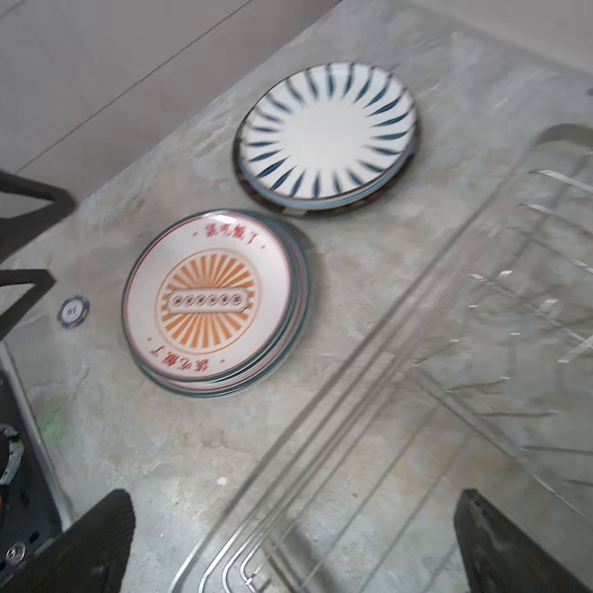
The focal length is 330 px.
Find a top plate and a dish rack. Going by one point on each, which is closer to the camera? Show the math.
Top plate: at (326, 132), depth ≈ 40.3 cm
Dish rack: at (561, 377), depth ≈ 28.1 cm
Comparison: 28.1 < 40.3
Closer: dish rack
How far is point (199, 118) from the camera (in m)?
0.51
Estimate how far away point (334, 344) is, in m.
0.33
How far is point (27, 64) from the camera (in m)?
0.40
